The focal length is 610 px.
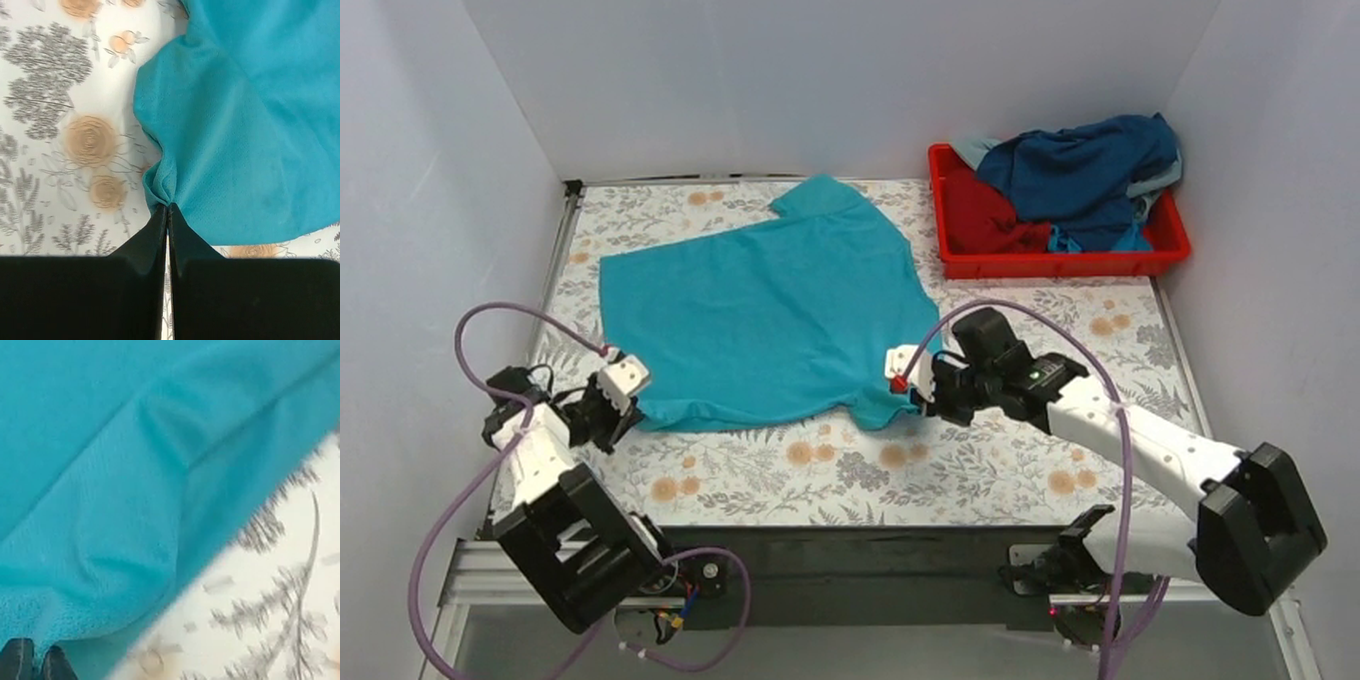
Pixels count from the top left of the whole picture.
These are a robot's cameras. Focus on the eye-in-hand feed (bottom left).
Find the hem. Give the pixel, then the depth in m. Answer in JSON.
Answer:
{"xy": [23, 609], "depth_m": 0.169}

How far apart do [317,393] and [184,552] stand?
65 millimetres

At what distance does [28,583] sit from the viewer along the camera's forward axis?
177 mm

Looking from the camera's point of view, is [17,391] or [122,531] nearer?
[122,531]

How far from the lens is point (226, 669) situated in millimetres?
197

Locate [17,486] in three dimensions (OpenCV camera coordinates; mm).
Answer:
(-50, -8, 197)

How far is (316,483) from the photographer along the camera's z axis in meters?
0.208

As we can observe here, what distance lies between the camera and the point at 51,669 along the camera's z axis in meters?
0.116

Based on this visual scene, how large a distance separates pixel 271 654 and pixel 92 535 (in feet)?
0.229

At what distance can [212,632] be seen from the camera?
19.8 centimetres

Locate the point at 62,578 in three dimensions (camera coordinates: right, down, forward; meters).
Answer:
(-0.031, 0.020, 0.175)

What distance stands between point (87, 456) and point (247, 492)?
0.171ft

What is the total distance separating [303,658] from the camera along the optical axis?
20.0cm

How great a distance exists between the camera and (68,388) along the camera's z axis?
7.98 inches

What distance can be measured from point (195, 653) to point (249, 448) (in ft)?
0.219

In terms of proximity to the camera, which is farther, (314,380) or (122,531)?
(314,380)

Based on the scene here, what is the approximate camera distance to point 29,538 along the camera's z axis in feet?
0.613
